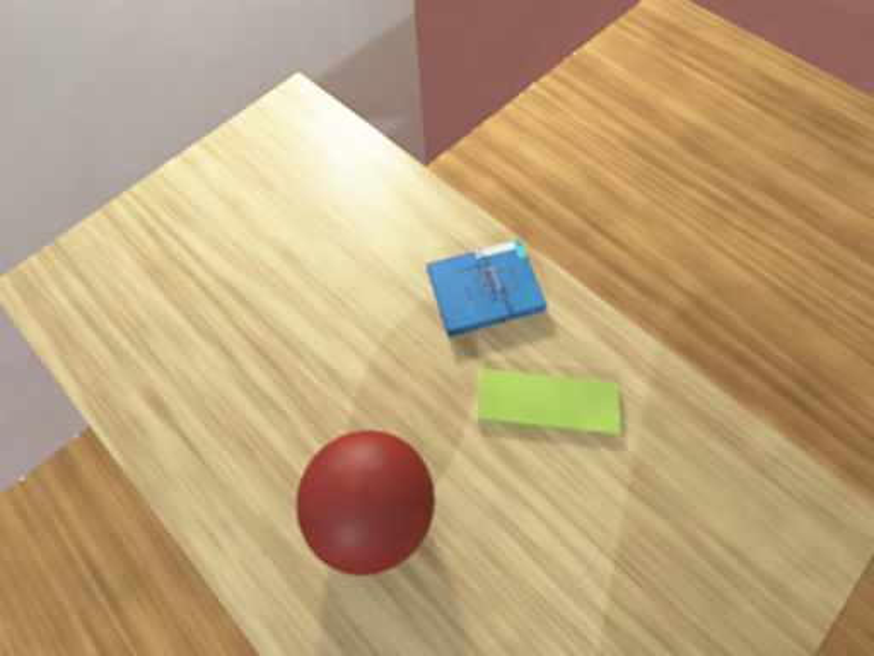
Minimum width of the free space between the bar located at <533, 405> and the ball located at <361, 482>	45 millimetres
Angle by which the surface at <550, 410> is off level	0 degrees
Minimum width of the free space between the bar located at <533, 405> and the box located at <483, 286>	27 millimetres
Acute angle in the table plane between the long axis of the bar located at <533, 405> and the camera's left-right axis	7 degrees
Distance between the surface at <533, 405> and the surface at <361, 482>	117 millimetres
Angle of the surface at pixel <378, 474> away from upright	68 degrees
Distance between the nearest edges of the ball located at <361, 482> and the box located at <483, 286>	76 millimetres
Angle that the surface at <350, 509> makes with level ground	12 degrees
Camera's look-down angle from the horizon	66 degrees
